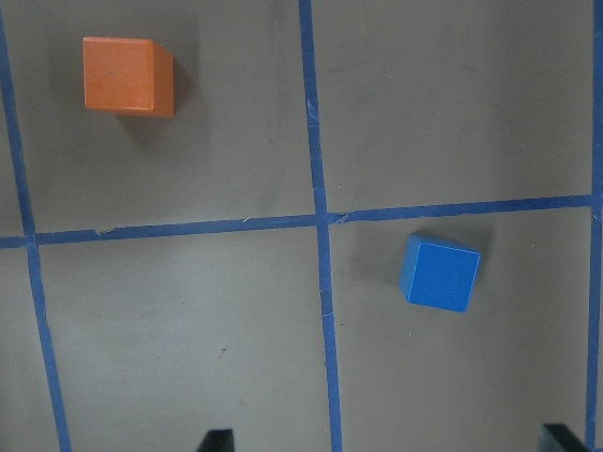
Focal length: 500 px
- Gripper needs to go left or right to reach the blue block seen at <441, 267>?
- Right
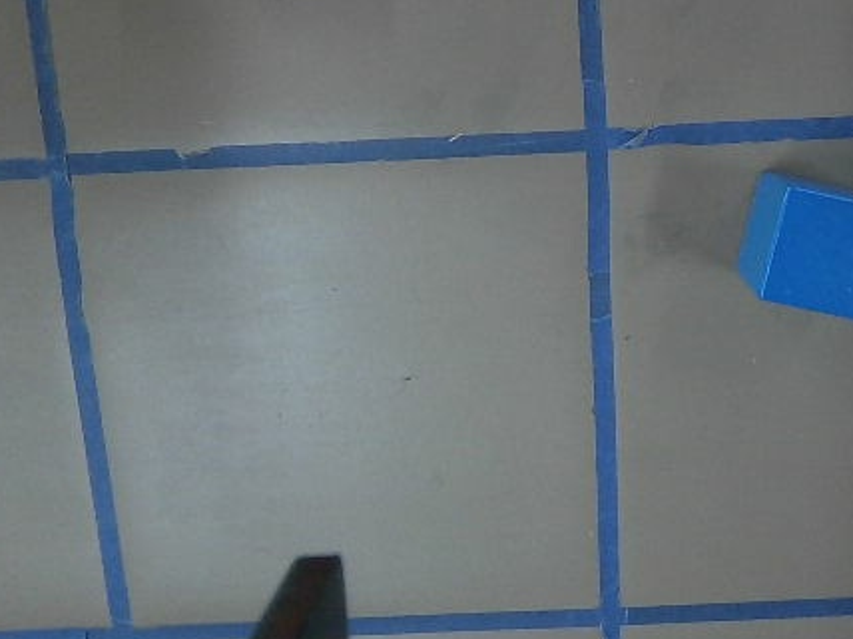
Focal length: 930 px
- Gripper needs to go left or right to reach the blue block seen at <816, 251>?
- Right
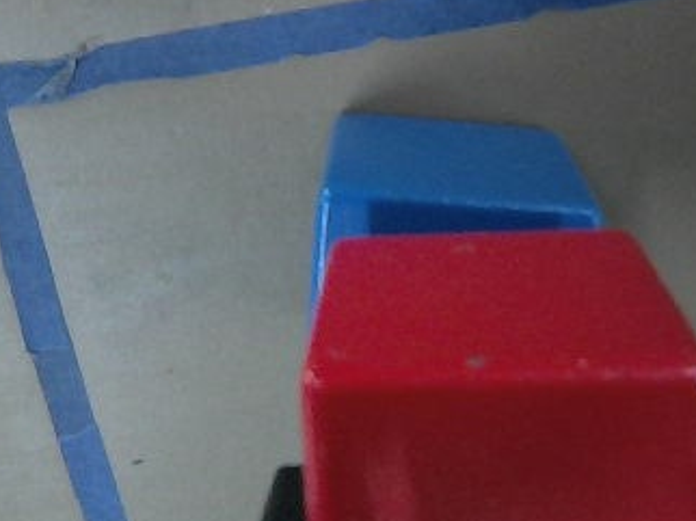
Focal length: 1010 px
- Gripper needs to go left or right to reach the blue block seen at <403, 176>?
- Left
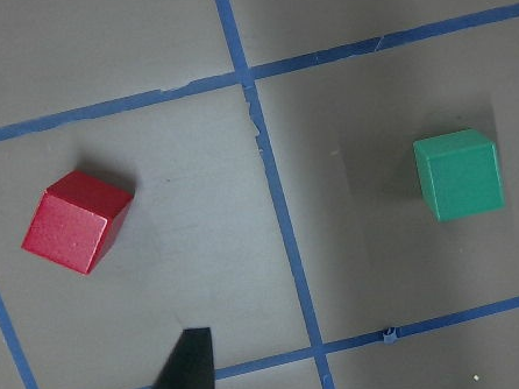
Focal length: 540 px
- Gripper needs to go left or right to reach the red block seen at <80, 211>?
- Left
